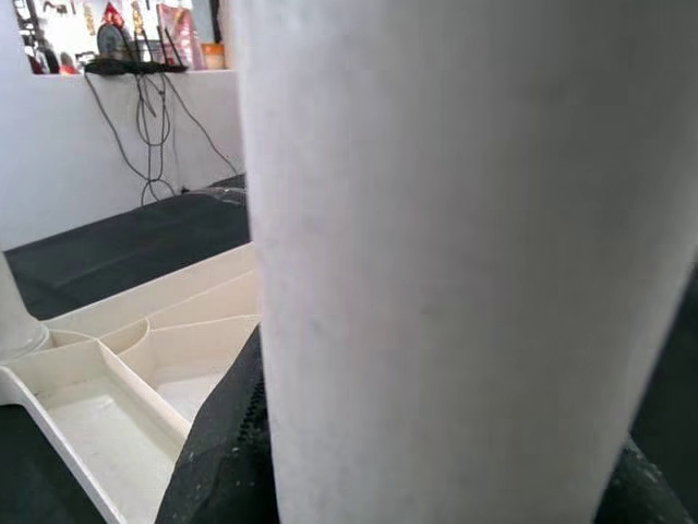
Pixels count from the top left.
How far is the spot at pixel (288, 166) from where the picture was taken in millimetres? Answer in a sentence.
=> In camera coordinates, the spot at pixel (288, 166) has a depth of 47 millimetres.
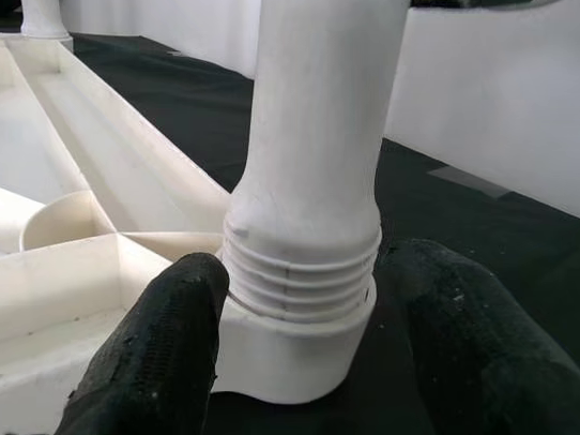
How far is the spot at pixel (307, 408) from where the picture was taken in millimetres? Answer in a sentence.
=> In camera coordinates, the spot at pixel (307, 408) has a depth of 177 millimetres.
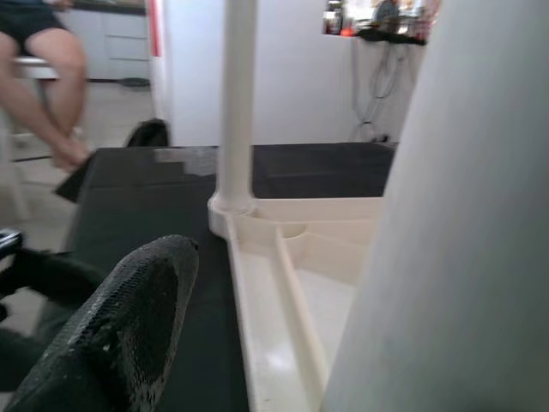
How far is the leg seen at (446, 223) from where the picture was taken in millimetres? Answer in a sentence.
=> In camera coordinates, the leg seen at (446, 223) has a depth of 86 millimetres.
